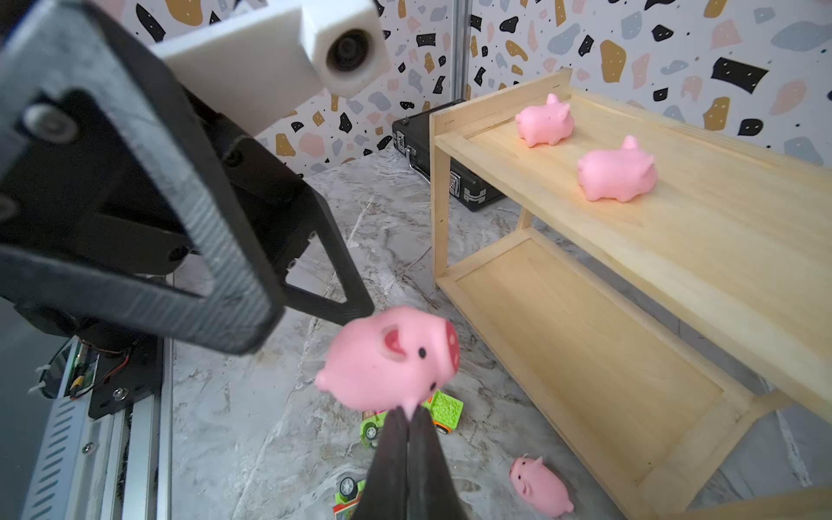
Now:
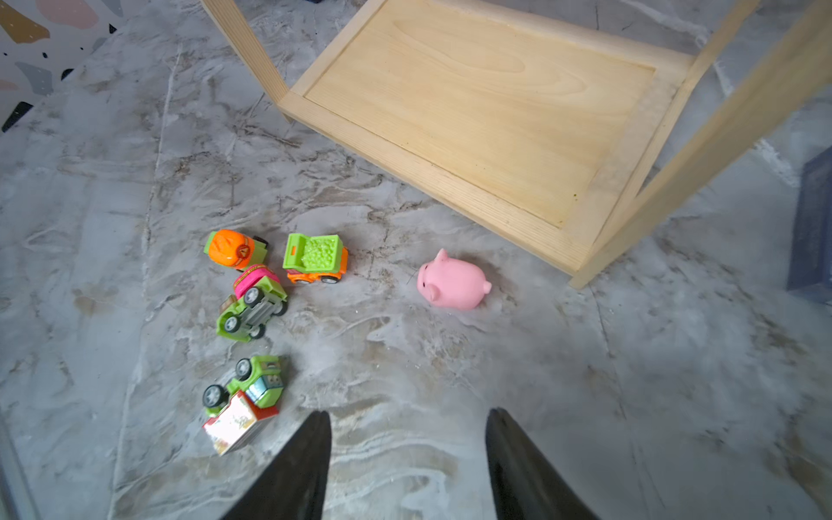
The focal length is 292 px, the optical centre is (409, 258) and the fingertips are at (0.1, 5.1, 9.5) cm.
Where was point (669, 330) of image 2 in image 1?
out of view
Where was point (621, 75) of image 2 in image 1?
[696, 382]
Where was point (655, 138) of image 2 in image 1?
[720, 448]
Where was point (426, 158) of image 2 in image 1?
[537, 373]
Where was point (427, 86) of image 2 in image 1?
[546, 317]
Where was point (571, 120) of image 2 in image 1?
[652, 399]
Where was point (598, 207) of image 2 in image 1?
[668, 484]
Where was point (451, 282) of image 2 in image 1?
[543, 488]
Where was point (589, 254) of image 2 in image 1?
out of view
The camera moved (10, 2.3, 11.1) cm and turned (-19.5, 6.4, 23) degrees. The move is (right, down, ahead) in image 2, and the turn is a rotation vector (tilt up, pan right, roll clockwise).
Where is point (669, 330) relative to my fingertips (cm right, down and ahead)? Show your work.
In image 1: out of view, so can't triangulate
Depth ≈ 17.5 cm
Right of the camera ≈ 15.6 cm
Down from the camera ≈ 4.1 cm
Offset = (right, down, depth) − fingertips = (15.6, 4.1, 17.5) − (0.1, 5.1, 9.5) = (15.5, -1.0, 8.0) cm
If I closed now, would that point be between the fingertips? no
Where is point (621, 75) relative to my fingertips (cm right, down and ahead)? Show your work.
In image 1: (696, 382)
Lens distortion: small, but non-square pixels can throw off triangulation
Depth ≈ 21.7 cm
Right of the camera ≈ 15.8 cm
Down from the camera ≈ -12.7 cm
Offset = (right, down, depth) − fingertips = (15.8, -12.7, 21.7) − (0.1, 5.1, 9.5) = (15.7, -17.8, 12.2) cm
If I closed now, would that point be between the fingertips? no
